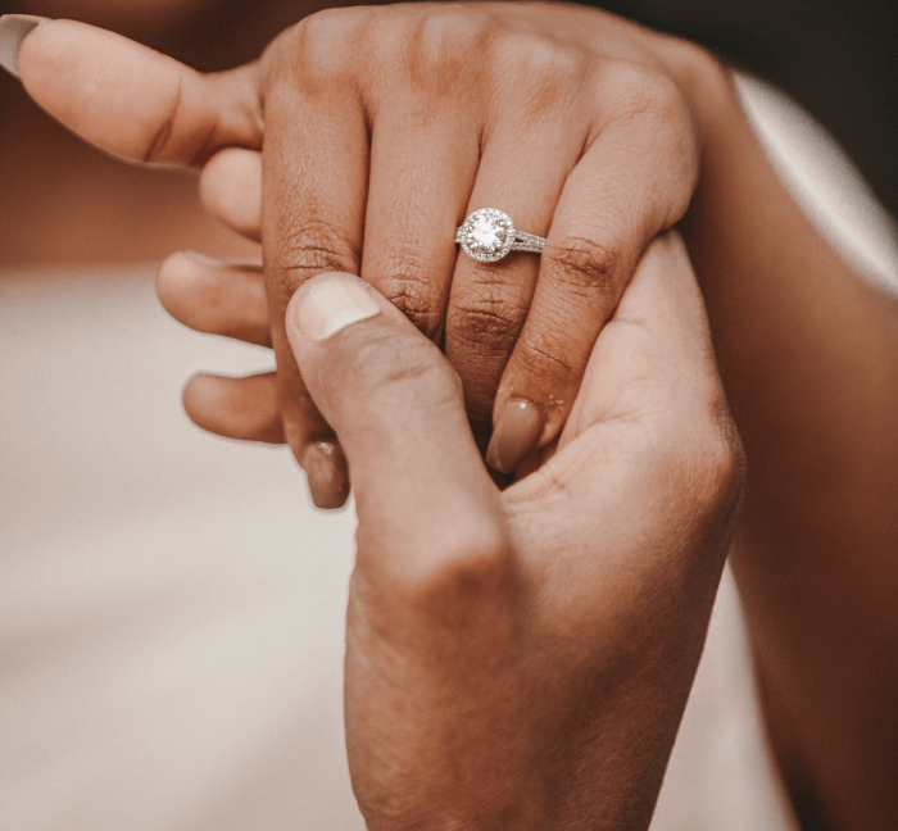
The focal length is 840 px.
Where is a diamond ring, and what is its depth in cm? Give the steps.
Pixel: (494, 236)
Opposite edges: (456, 231), (544, 244)
Span in pixels = sqrt((544 - 456)^2 + (244 - 231)^2) = 89 px
True span ≈ 1.7 cm
Distance from the camera = focal length * true span / span in pixels = 840 * 1.7 / 89 = 16.0 cm
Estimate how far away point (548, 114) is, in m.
0.169
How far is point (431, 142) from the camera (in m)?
0.166
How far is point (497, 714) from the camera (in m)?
0.124
